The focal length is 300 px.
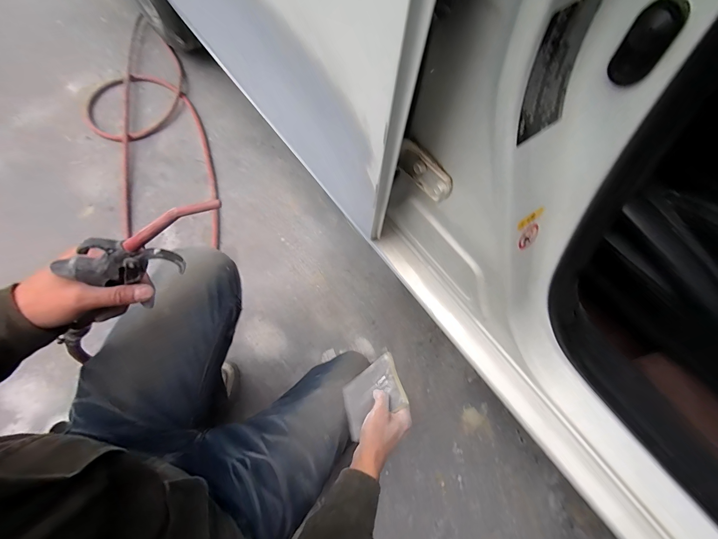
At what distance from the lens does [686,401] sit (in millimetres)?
474

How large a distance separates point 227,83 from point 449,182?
3.420ft

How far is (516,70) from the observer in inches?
7.78

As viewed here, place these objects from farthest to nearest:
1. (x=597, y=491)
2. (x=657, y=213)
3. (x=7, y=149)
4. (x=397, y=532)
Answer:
1. (x=7, y=149)
2. (x=397, y=532)
3. (x=597, y=491)
4. (x=657, y=213)

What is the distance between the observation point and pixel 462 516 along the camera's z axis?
0.679 m

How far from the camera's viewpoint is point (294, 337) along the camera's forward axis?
2.580 feet

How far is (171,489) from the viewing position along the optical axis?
1.043 feet

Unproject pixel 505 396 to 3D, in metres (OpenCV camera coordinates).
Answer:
(0.259, 0.224, 0.538)

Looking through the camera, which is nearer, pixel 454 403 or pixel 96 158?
pixel 454 403

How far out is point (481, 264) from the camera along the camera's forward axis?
1.279ft

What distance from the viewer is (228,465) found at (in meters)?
0.424

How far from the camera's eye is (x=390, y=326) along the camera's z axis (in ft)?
2.647

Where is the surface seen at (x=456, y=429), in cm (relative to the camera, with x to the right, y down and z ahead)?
(23.5, 38.5, 72.9)

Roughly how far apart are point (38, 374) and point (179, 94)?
86.7 centimetres

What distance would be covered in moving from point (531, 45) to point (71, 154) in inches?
49.46

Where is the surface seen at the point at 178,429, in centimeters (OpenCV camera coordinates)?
(-26.5, 23.4, 44.4)

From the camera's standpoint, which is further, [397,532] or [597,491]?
[397,532]

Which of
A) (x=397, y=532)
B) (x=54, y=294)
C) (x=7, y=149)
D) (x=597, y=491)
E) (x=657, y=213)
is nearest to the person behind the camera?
(x=54, y=294)

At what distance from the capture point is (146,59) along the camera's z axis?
0.999 meters

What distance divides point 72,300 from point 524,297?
1.612ft

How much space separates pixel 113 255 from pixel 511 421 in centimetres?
83.8

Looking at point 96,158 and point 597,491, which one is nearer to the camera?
point 597,491

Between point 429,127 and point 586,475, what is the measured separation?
0.593m
